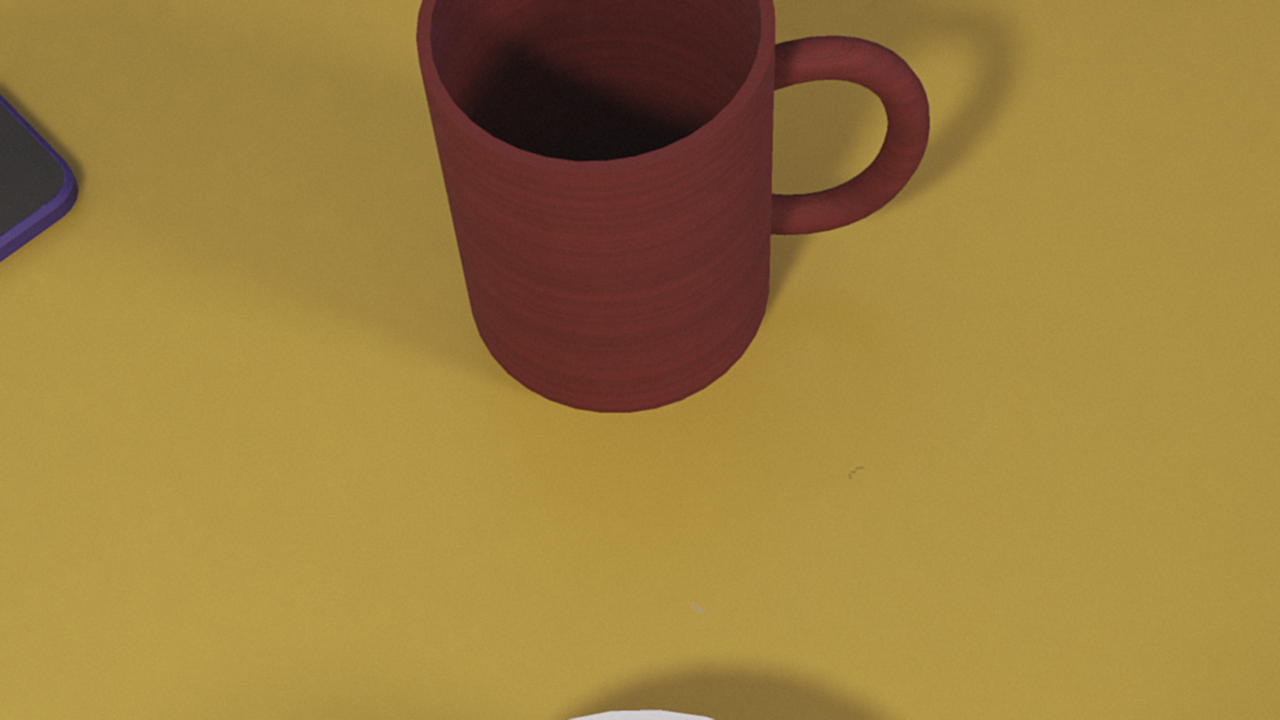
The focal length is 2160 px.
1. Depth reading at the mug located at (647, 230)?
roughly 46.2 cm
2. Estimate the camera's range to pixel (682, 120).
roughly 54.3 cm
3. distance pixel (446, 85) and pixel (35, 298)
roughly 14.0 cm
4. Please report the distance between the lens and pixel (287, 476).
roughly 52.7 cm
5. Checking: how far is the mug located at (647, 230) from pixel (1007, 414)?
roughly 11.7 cm
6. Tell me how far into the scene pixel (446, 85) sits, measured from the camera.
roughly 48.6 cm
